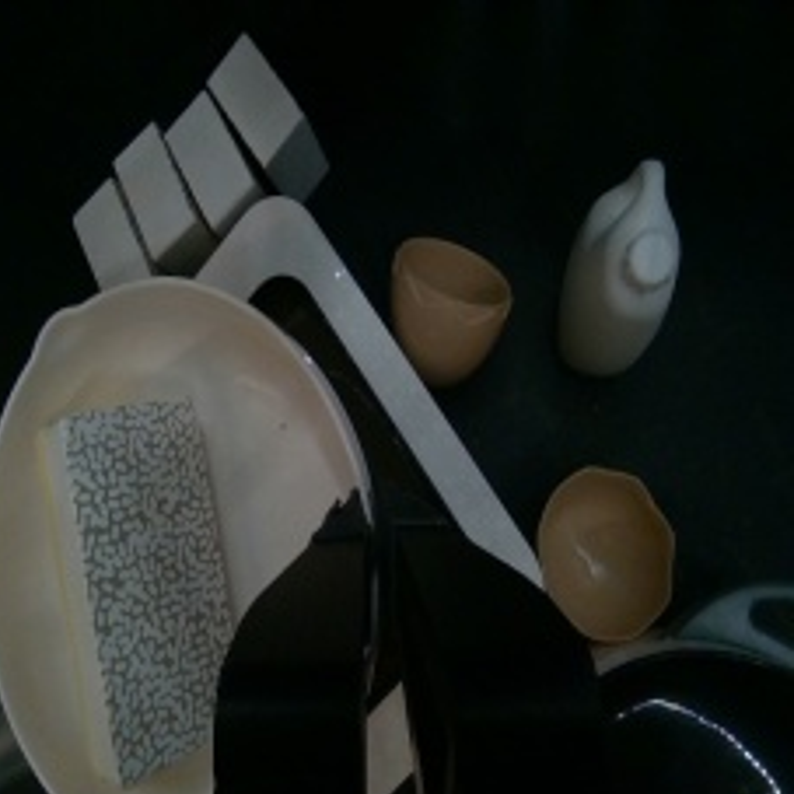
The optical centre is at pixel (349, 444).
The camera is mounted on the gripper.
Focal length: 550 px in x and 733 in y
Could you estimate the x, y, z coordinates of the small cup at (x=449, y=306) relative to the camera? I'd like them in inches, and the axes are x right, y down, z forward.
(1.5, -1.5, 8.1)
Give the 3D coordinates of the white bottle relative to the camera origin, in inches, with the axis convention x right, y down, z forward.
(3.3, -1.7, 6.6)
